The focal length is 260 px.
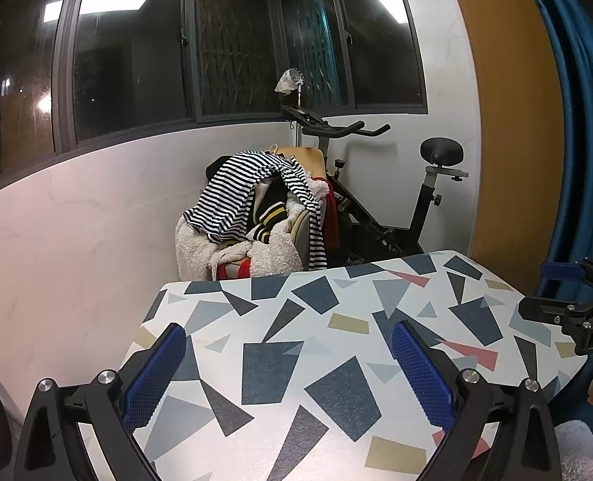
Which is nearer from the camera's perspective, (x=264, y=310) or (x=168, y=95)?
(x=264, y=310)

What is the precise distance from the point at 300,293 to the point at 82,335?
0.996m

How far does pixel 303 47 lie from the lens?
1571 millimetres

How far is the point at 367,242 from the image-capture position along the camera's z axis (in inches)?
50.73

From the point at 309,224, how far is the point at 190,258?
0.507 metres

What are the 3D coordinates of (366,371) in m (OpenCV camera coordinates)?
(0.120, 0.220, 0.379)

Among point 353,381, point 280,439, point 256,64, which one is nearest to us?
point 280,439

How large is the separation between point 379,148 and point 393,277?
97.4 cm

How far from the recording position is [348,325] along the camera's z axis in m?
0.497

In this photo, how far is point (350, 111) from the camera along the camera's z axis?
146.4cm

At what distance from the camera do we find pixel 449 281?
585 millimetres

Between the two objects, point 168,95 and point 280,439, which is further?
point 168,95

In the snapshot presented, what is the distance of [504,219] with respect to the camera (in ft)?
1.960

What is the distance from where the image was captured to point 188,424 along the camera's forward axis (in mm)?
292

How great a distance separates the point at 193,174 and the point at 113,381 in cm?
122.5

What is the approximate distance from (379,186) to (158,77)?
4.645 feet

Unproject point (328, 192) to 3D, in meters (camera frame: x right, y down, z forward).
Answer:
(0.128, -0.192, 1.006)

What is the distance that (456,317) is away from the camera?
0.455 metres

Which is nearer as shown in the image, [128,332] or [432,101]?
[128,332]

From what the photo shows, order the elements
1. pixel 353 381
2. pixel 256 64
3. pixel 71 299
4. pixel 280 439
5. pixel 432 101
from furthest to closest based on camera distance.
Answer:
pixel 256 64, pixel 432 101, pixel 71 299, pixel 353 381, pixel 280 439

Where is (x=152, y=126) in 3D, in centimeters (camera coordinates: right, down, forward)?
(-72.1, -59.1, 105.0)

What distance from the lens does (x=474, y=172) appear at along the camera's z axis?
3.454 ft

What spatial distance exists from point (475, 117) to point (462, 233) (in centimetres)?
63.7
